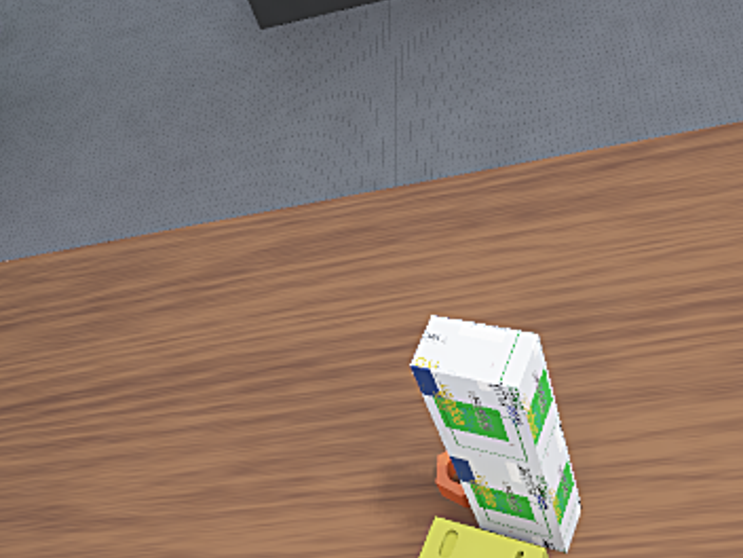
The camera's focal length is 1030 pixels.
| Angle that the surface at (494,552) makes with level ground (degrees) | 0 |
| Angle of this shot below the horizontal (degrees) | 49 |
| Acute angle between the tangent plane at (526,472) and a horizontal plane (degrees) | 90 |
